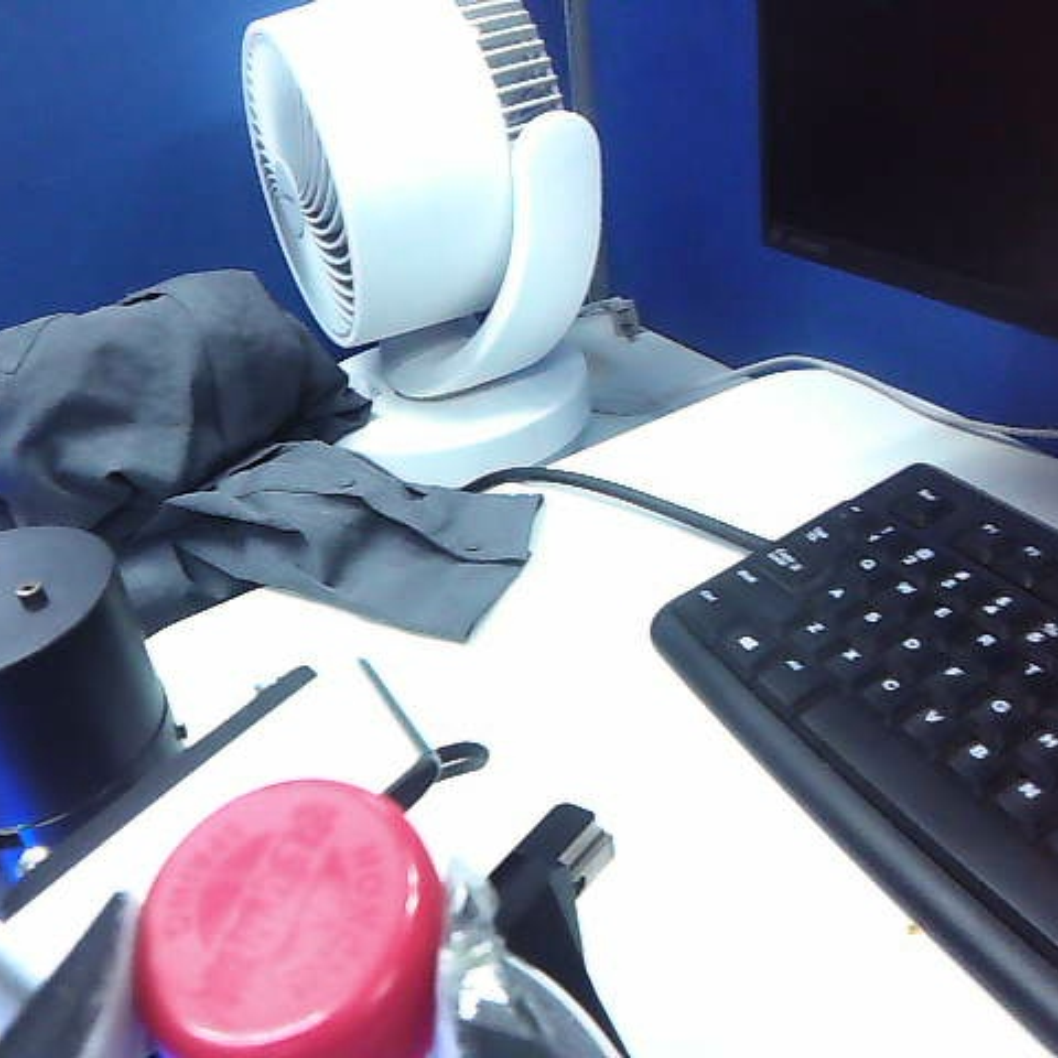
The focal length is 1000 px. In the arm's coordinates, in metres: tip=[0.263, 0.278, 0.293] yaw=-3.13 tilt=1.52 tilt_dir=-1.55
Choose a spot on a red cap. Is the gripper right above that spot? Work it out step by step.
Red cap: pixel (294, 926)
Where the gripper would land: (289, 915)
Gap right in the picture ≈ 0.002 m
Gap up in the picture ≈ -0.003 m
Picture right, in the arm's axes = (cos(yaw), sin(yaw)) = (cos(-3.13), sin(-3.13)) = (-1.000, -0.012)
Picture up, in the arm's axes = (-sin(yaw), cos(yaw)) = (0.012, -1.000)
Move = gap right × picture right + gap up × picture up = 0.002 × (-1.000, -0.012) + (-0.003) × (0.012, -1.000) = (-0.002, 0.003) m
New position = tip + move = (0.263, 0.278) + (-0.002, 0.003) = (0.261, 0.281) m
Length of the move = √((-0.002)² + 0.003²) = 0.004 m
Lined up (within 0.02 m)? 0.004 < 0.02, so yes
